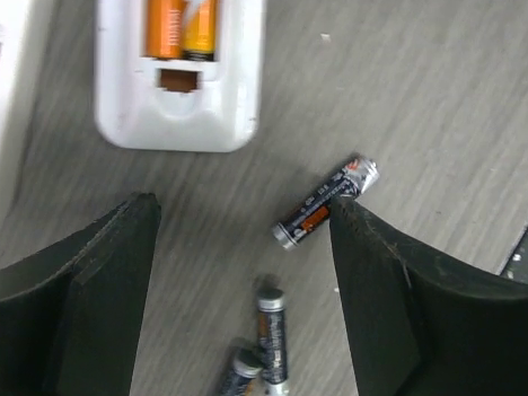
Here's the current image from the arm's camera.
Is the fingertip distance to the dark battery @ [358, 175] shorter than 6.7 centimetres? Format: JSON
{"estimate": true}
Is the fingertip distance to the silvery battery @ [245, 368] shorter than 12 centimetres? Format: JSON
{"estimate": true}
